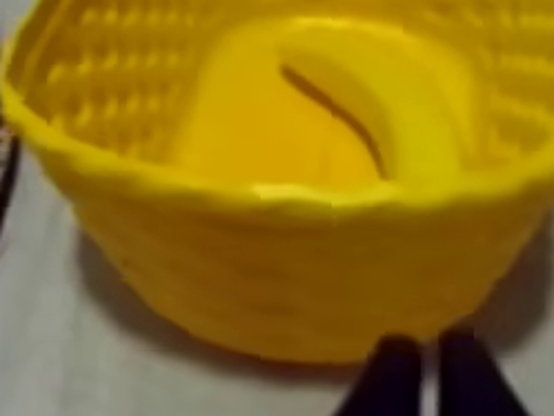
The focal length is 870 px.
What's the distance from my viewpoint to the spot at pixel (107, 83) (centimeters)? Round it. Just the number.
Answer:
32
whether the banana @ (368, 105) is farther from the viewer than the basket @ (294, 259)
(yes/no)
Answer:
yes
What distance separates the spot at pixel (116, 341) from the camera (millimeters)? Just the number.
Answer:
317
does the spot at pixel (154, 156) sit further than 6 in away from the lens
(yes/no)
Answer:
yes
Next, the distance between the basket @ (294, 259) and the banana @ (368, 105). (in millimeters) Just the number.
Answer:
160
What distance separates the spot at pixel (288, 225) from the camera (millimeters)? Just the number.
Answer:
221
